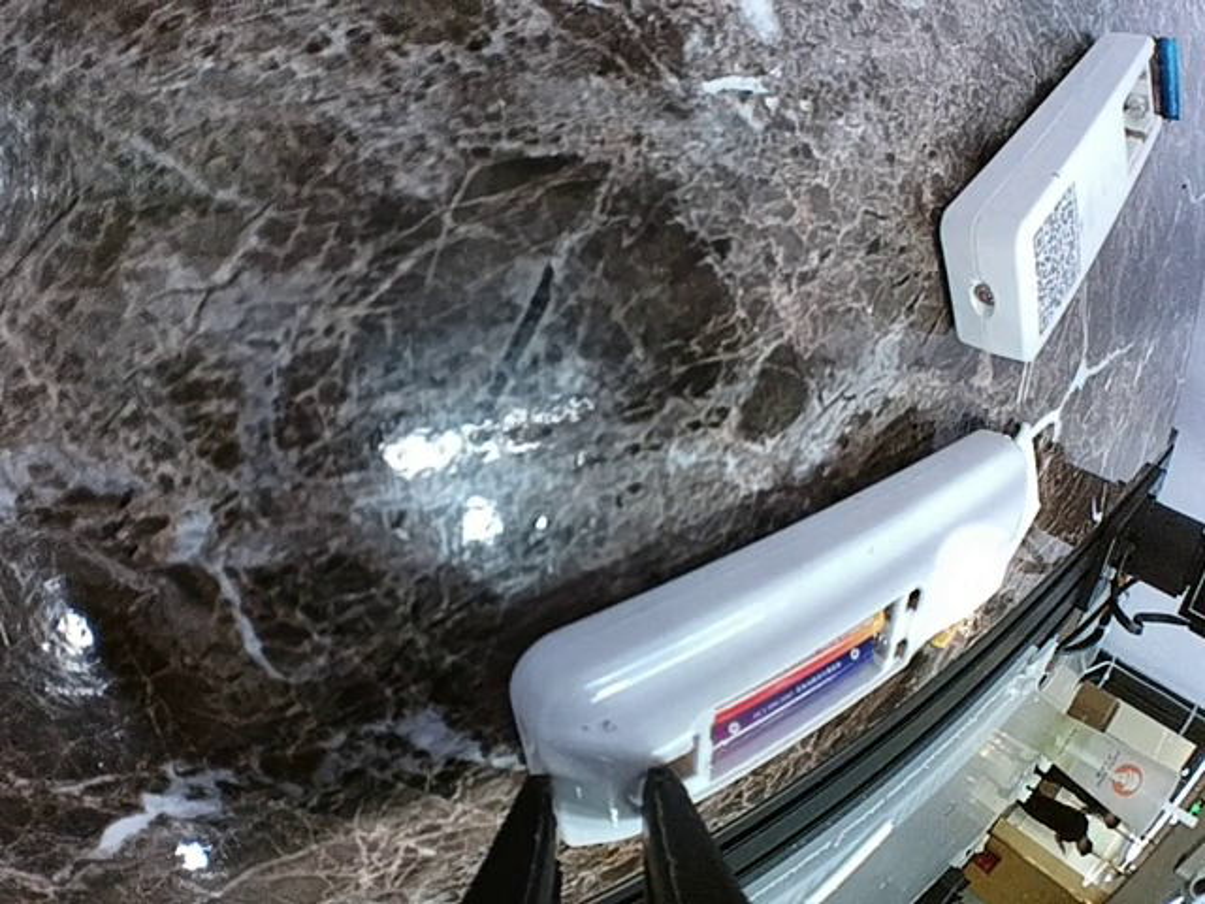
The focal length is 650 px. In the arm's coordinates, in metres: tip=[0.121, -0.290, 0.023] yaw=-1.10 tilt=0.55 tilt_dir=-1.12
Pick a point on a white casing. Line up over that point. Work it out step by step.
White casing: at (622, 692)
Going straight down, the gripper lands at: (548, 729)
Gap right in the picture ≈ 0.005 m
Gap up in the picture ≈ 0.021 m
Picture right, in the arm's axes = (cos(yaw), sin(yaw)) = (cos(-1.10), sin(-1.10)) = (0.454, -0.891)
Picture up, in the arm's axes = (-sin(yaw), cos(yaw)) = (0.891, 0.454)
Move = gap right * picture right + gap up * picture up = 0.005 * (0.454, -0.891) + 0.021 * (0.891, 0.454) = (0.021, 0.005) m
Goal = tip + move = (0.121, -0.290) + (0.021, 0.005) = (0.142, -0.285) m
Length of the move = sqrt(0.021^2 + 0.005^2) = 0.022 m
Lined up before the move (within 0.02 m)? 0.022 >= 0.02, so no
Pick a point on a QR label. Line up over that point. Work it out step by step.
QR label: at (1057, 243)
Going straight down, the gripper lands at: (548, 729)
Gap right in the picture ≈ 0.114 m
Gap up in the picture ≈ 0.081 m
Picture right, in the arm's axes = (cos(yaw), sin(yaw)) = (cos(-1.10), sin(-1.10)) = (0.454, -0.891)
Picture up, in the arm's axes = (-sin(yaw), cos(yaw)) = (0.891, 0.454)
Move = gap right * picture right + gap up * picture up = 0.114 * (0.454, -0.891) + 0.081 * (0.891, 0.454) = (0.124, -0.065) m
Goal = tip + move = (0.121, -0.290) + (0.124, -0.065) = (0.245, -0.355) m
Length of the move = sqrt(0.124^2 + (-0.065)^2) = 0.140 m
Lined up before the move (within 0.02 m)? 0.140 >= 0.02, so no
